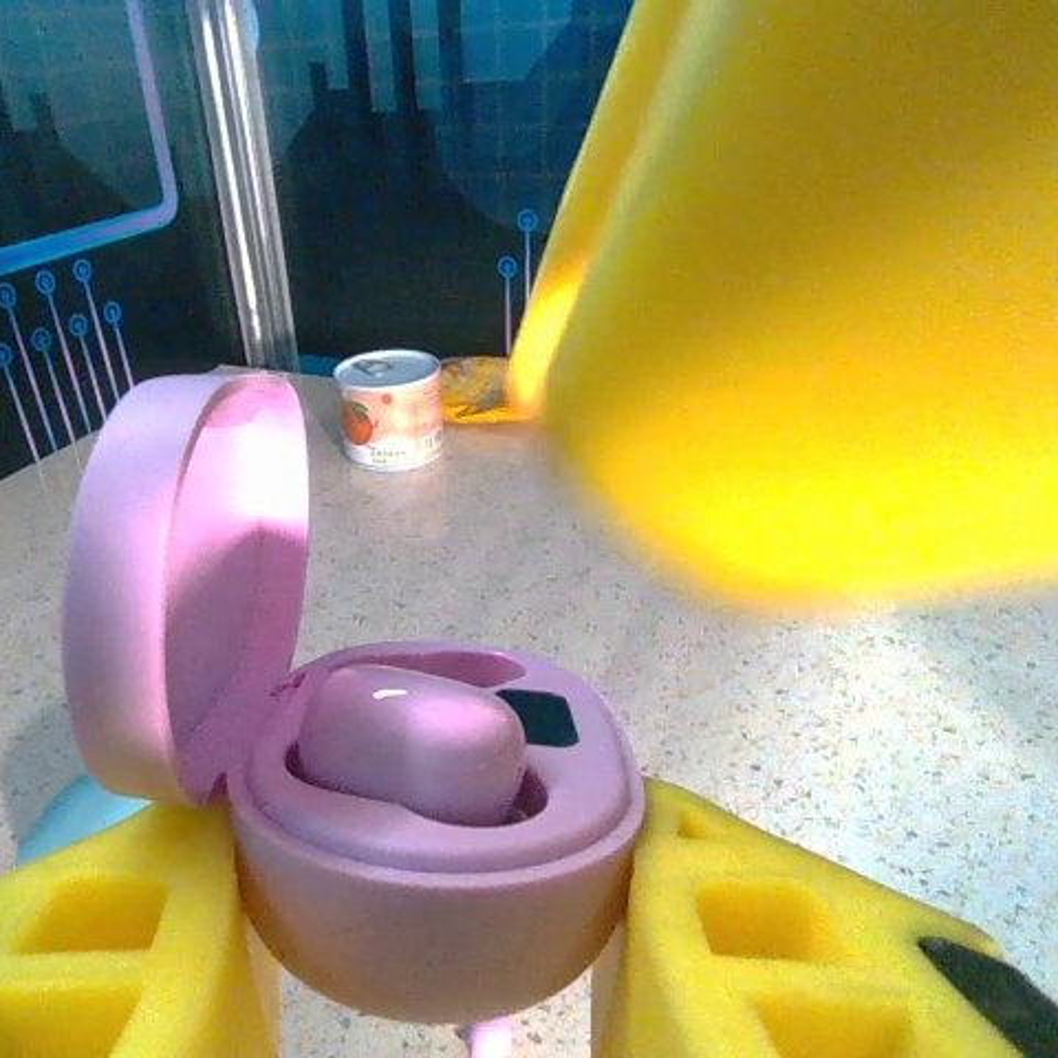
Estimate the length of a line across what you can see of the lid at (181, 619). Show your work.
Real size ≈ 3.6 cm
Edges: (167, 797), (202, 376)
Apparent size = √((202 − 167)² + (797 − 376)²) = 422 px
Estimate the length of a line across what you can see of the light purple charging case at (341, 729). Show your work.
Real size ≈ 5.7 cm
Edges: (87, 474), (581, 969)
Apparent size = √((581 − 87)² + (969 − 474)²) = 699 px
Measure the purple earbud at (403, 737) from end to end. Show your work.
Real size ≈ 2.0 cm
Edges: (308, 710), (524, 773)
Apparent size = √((524 − 308)² + (773 − 710)²) = 225 px
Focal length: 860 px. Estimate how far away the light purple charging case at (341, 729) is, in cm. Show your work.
Distance = focal length × real size / apparent size = 860 × 5.7 / 699 = 7.0 cm
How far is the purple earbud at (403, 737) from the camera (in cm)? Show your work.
Distance = focal length × real size / apparent size = 860 × 2.0 / 225 = 7.6 cm
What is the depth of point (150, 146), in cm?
71.3
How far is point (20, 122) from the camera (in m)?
0.608
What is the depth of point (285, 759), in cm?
7.9
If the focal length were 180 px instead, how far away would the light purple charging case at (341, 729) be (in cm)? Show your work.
Distance = focal length × real size / apparent size = 180 × 5.7 / 699 = 1.5 cm
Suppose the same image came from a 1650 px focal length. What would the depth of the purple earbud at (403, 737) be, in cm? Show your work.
Distance = focal length × real size / apparent size = 1650 × 2.0 / 225 = 14.7 cm
